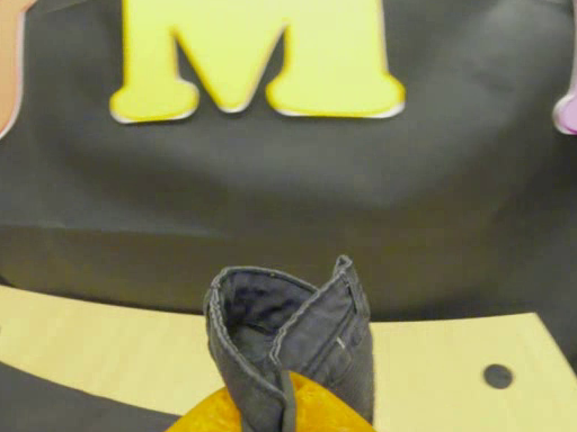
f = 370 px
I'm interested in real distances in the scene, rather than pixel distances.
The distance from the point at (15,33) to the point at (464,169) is 0.672 meters.
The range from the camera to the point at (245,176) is 0.421 meters.
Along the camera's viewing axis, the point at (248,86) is 0.379 meters out.
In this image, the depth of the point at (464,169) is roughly 0.406 meters.
